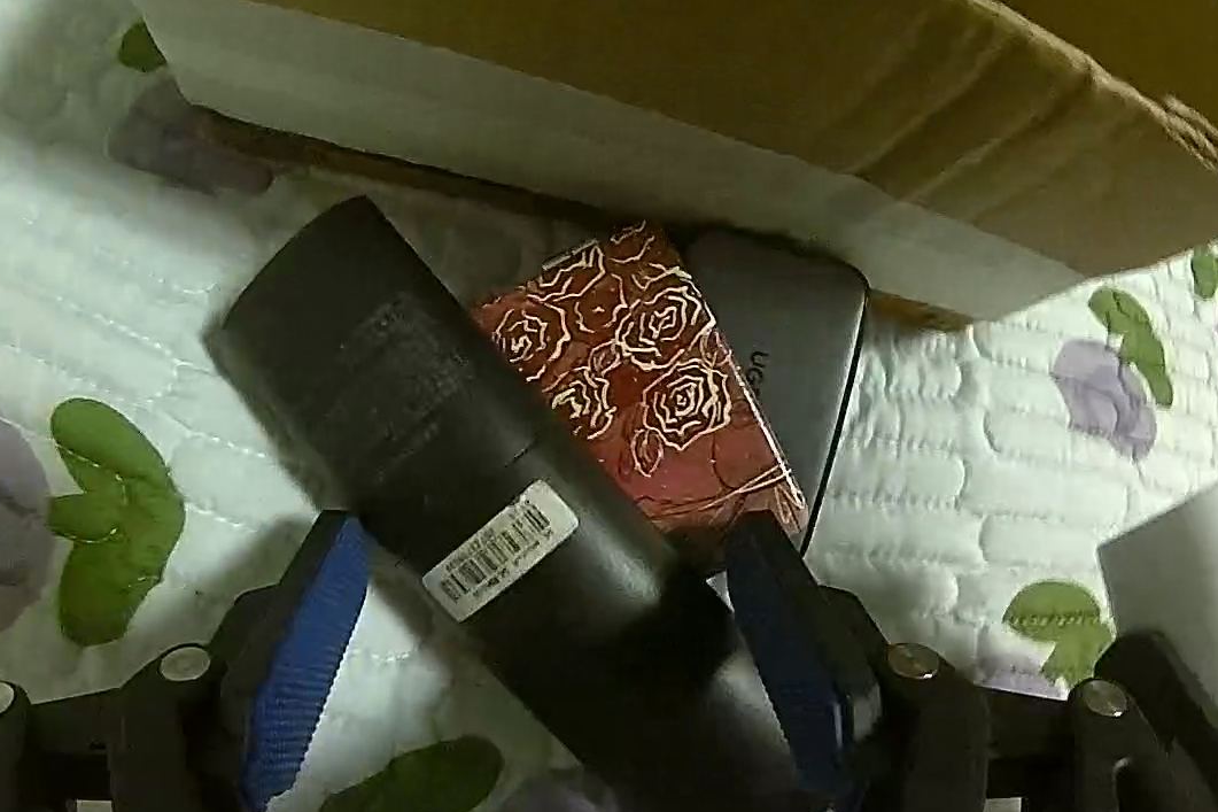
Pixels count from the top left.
I'm curious how wide the red rose-patterned box seen at [617, 338] is.
1.1 inches
Along the viewing direction, how far away is the cardboard box seen at [943, 47]?
2.9 inches
Please tell me how long the red rose-patterned box seen at [617, 338] is.
2.2 inches
